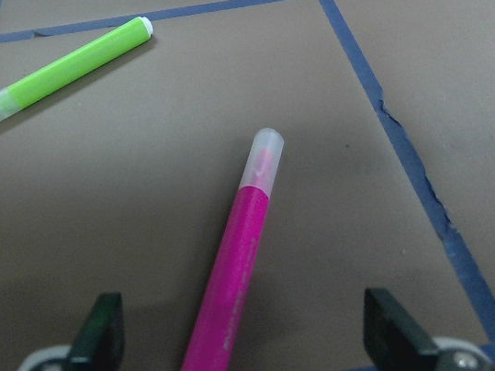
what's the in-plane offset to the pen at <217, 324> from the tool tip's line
Approximately 9 millimetres to the left and 10 millimetres down.
